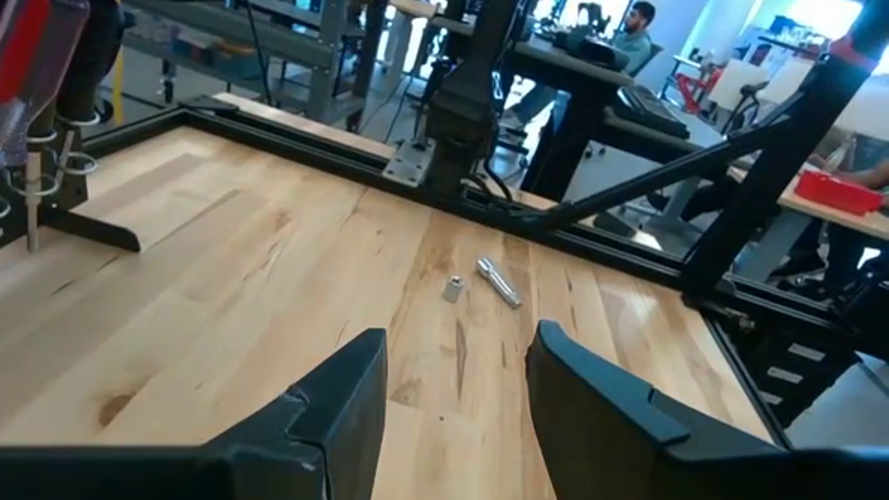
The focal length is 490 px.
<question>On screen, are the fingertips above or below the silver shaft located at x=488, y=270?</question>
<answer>Below</answer>
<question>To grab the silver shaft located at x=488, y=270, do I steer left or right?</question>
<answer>Right</answer>
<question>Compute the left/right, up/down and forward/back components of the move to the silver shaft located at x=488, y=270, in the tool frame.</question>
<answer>Right 7.0 cm, down 12.8 cm, forward 40.5 cm</answer>
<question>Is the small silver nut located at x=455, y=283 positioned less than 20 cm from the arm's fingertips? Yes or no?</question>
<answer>No</answer>
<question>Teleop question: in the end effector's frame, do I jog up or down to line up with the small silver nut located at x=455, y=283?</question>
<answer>Down</answer>
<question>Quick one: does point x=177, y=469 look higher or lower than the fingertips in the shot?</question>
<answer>Lower</answer>
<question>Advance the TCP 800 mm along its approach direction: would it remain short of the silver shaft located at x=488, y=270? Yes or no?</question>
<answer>No</answer>
